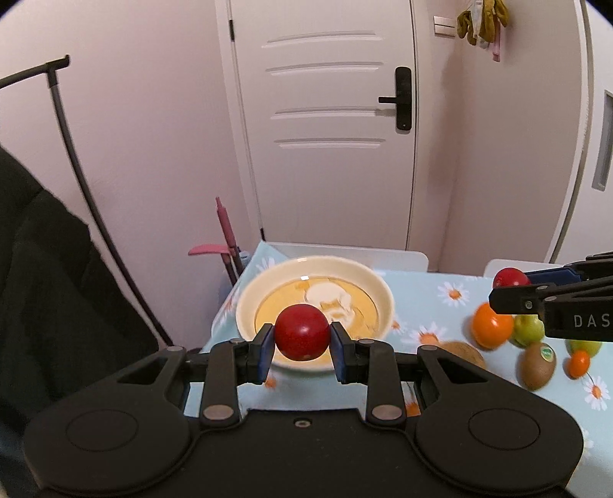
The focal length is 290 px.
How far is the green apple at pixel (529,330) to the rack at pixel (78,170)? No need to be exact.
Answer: A string stretched from the green apple at pixel (529,330) to the rack at pixel (78,170) would measure 700 millimeters.
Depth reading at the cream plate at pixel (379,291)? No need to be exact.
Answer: The cream plate at pixel (379,291) has a depth from the camera of 377 millimeters.
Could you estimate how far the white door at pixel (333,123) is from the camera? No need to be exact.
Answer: The distance from the camera to the white door at pixel (333,123) is 1113 millimeters.
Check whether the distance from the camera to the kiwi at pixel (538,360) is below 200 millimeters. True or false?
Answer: False
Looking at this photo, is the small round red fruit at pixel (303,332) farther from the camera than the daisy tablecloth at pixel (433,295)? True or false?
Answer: False
